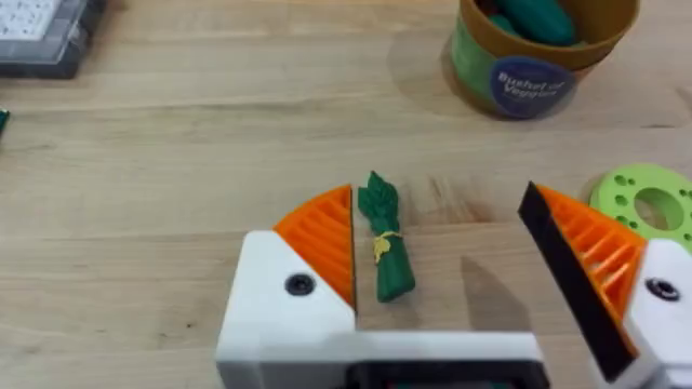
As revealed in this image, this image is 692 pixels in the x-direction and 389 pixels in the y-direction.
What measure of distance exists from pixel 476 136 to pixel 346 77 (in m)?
0.093

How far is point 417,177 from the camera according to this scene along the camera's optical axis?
0.239m

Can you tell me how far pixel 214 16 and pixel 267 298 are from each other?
205 millimetres

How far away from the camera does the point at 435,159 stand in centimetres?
24.4

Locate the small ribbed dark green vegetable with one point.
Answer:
(386, 255)

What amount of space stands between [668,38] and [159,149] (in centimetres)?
35.1

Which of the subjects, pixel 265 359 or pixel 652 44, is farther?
pixel 652 44

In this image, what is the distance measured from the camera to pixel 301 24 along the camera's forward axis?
250mm

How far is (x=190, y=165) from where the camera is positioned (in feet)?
0.791

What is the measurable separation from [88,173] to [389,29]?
20.8 centimetres

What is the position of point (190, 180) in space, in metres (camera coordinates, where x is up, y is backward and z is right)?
(0.011, -0.237, -0.091)

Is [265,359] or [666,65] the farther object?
[666,65]

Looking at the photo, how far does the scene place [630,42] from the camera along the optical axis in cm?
27.2

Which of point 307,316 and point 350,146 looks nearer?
point 307,316

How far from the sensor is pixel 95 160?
24.2cm

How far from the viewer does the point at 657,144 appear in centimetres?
25.3

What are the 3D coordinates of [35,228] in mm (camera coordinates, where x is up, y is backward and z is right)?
(-17, -222, -174)

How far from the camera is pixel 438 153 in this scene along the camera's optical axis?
0.246 metres
